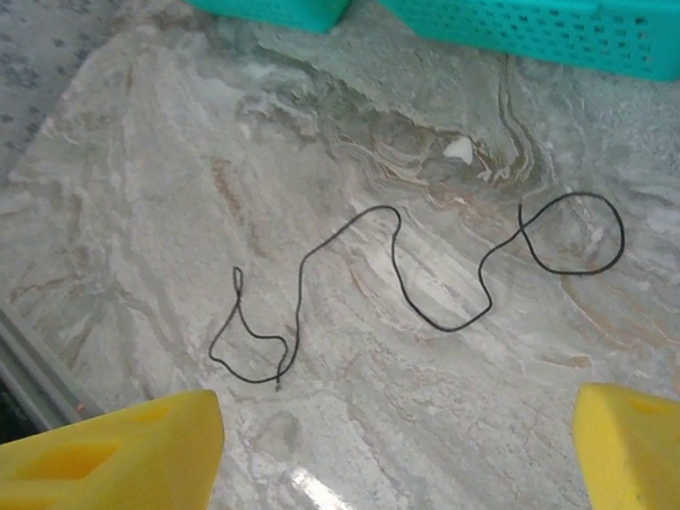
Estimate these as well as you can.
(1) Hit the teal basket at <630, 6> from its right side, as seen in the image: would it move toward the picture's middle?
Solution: Yes
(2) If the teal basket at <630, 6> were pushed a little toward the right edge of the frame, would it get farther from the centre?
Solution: Yes
